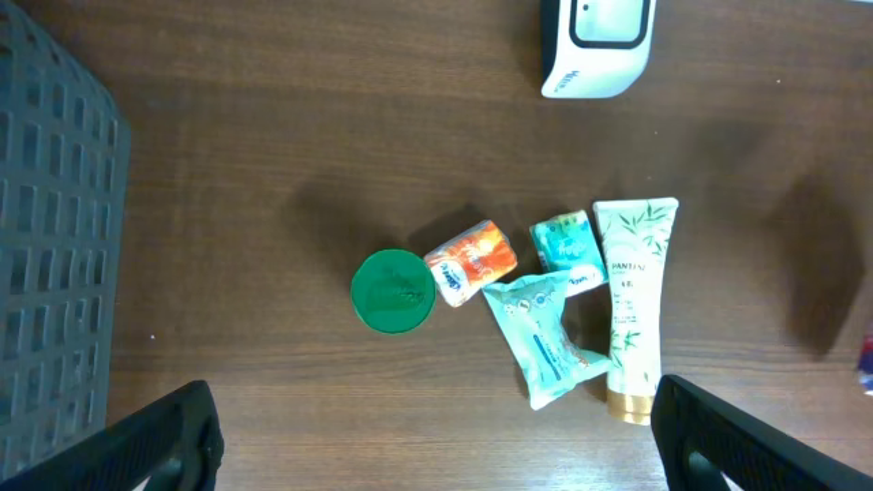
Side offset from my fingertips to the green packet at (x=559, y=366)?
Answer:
109mm right
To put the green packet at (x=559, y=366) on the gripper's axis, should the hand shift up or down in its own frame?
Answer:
down
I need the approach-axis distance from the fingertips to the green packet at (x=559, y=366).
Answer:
241mm
